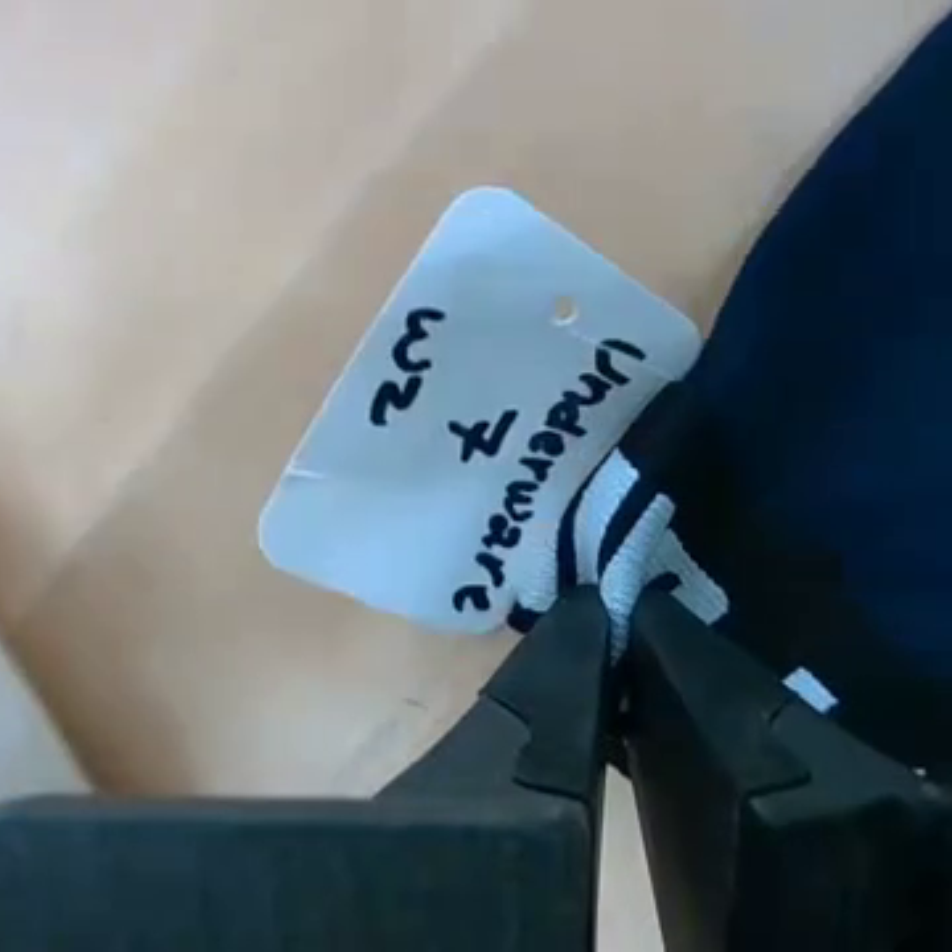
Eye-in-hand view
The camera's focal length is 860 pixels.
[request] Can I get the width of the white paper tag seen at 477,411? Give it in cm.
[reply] approximately 3.4 cm
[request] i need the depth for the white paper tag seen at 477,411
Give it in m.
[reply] approximately 0.109 m
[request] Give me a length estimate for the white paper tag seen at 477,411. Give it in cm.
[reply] approximately 5.4 cm
